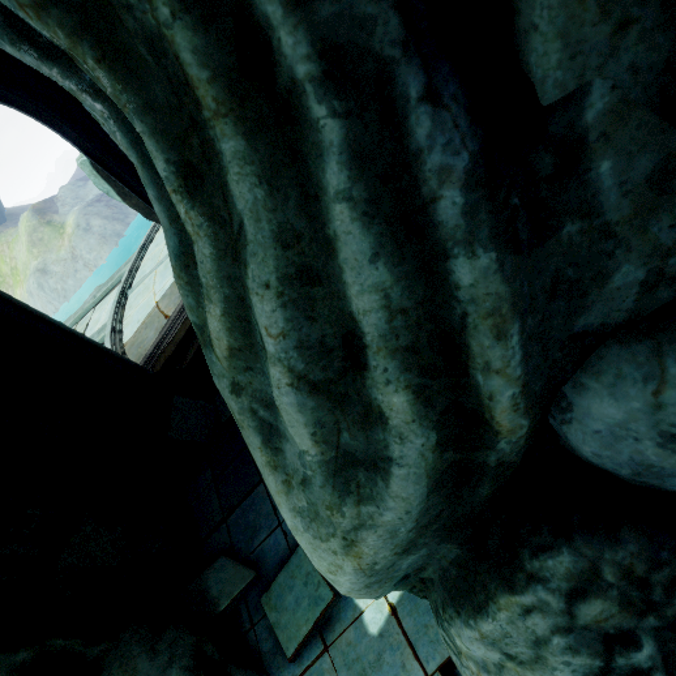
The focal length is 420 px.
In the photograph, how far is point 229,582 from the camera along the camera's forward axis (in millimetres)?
4930

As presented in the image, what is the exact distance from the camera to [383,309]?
3.46 ft

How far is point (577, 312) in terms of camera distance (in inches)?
37.7

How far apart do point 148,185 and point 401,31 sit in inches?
33.9

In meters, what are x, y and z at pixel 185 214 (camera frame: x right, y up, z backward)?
(-0.42, 0.33, -1.17)

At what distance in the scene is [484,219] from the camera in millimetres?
881

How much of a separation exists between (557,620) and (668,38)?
4.67ft

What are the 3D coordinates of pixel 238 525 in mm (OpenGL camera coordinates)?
(-1398, -2644, -5777)

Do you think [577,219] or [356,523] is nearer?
[577,219]

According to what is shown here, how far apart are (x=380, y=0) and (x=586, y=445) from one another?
1.12 m

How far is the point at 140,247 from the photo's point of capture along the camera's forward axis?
14157 mm

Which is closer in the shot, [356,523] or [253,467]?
[356,523]

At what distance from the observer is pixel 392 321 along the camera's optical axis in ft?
3.49

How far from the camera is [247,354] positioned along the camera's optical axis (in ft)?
4.58

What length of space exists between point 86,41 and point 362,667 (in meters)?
4.64

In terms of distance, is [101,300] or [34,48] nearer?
[34,48]

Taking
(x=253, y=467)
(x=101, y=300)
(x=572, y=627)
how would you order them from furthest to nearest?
(x=101, y=300) > (x=253, y=467) > (x=572, y=627)

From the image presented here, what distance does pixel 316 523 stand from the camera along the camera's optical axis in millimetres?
1386

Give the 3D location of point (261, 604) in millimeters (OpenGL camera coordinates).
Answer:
(-870, -3058, -4647)

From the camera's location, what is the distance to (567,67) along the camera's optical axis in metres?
0.77

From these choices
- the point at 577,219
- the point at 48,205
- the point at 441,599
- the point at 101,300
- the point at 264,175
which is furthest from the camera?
the point at 48,205

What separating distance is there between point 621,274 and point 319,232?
0.69m

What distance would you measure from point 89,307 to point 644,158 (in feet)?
55.2
